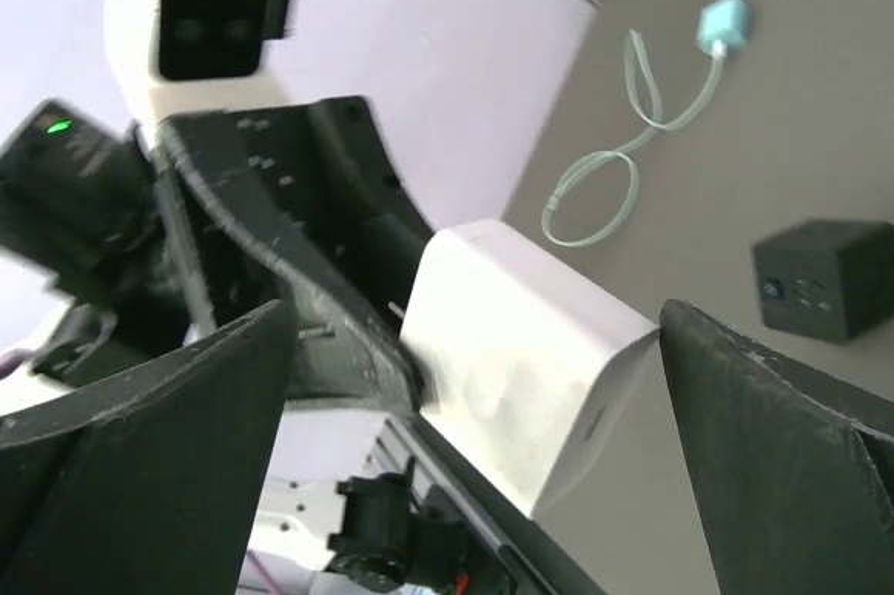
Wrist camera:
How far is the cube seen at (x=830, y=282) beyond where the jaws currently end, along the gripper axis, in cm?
11.6 centimetres
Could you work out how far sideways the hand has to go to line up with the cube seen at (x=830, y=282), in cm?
Right by 19.6 centimetres
